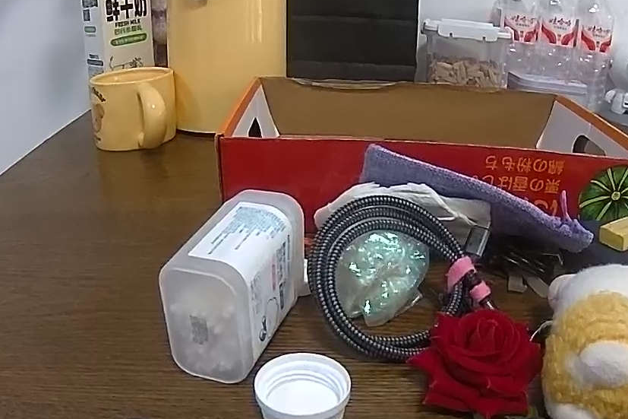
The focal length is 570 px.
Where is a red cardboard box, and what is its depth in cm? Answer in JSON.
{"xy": [435, 127], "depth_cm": 58.5}
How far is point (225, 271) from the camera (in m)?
0.24
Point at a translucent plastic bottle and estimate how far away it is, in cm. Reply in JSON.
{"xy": [515, 11], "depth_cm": 74.4}
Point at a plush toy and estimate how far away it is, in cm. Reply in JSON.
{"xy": [620, 371], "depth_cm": 20.4}
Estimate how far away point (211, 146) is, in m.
0.58
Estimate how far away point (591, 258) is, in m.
0.34
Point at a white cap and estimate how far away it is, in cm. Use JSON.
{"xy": [300, 388], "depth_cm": 24.1}
